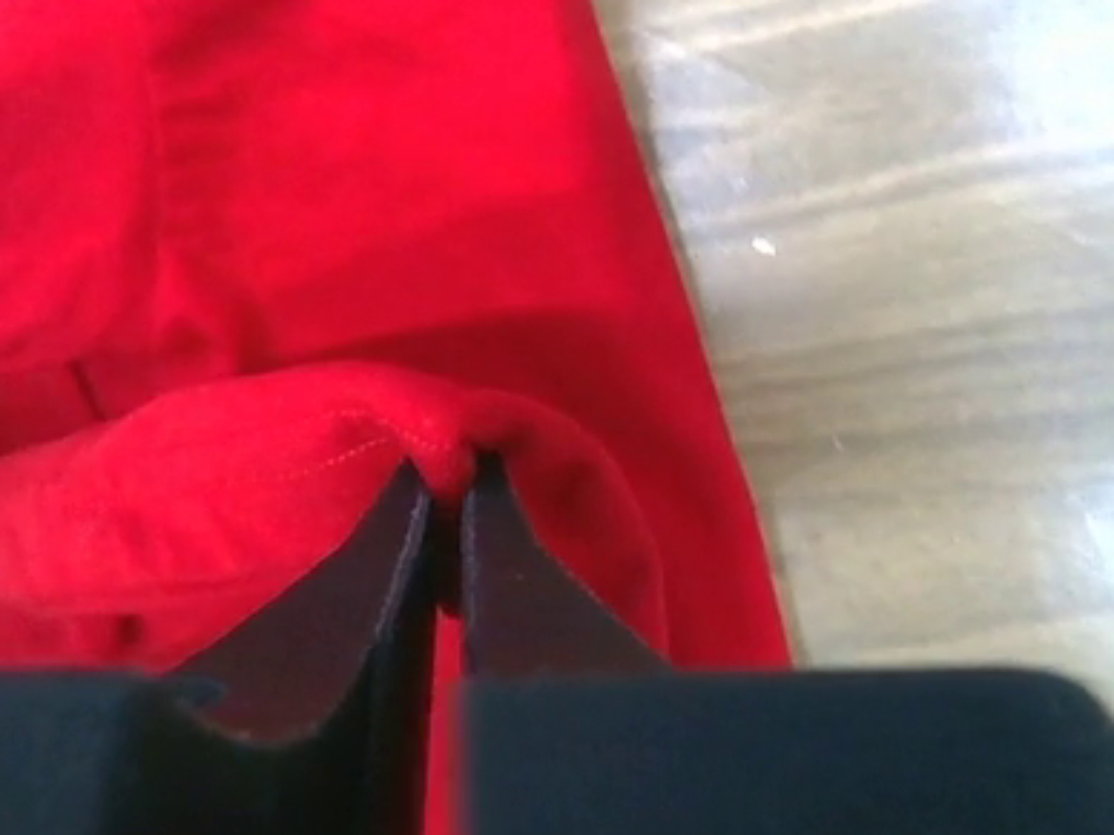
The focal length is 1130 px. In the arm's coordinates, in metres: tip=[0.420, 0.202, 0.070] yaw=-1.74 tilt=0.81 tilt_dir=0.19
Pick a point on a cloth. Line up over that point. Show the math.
Cloth: at (101, 24)
Where the gripper would land: (542, 424)
Gap right in the image ≈ -0.071 m
Gap up in the image ≈ 0.066 m
Image right, in the arm's axes = (cos(yaw), sin(yaw)) = (cos(-1.74), sin(-1.74)) = (-0.168, -0.986)
Image up, in the arm's axes = (-sin(yaw), cos(yaw)) = (0.986, -0.168)
Move = gap right * image right + gap up * image up = -0.071 * (-0.168, -0.986) + 0.066 * (0.986, -0.168) = (0.077, 0.059) m
Goal = tip + move = (0.420, 0.202) + (0.077, 0.059) = (0.497, 0.261) m
Length of the move = sqrt(0.077^2 + 0.059^2) = 0.097 m
Lined up already (within 0.02 m)? 0.097 >= 0.02, so no
